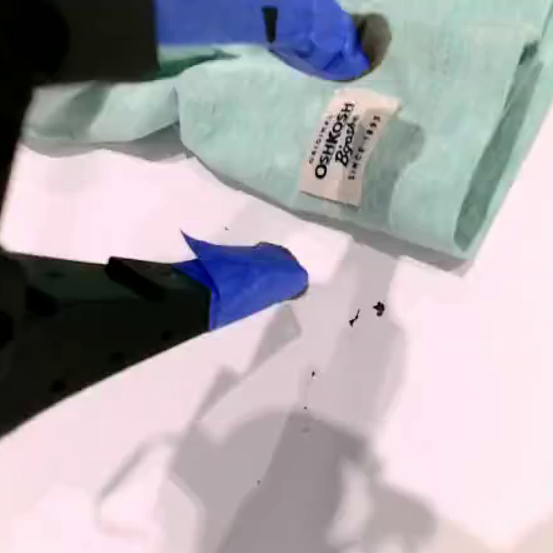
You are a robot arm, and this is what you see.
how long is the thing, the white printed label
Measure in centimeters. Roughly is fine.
2 cm
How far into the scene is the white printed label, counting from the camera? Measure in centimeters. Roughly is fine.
10 cm
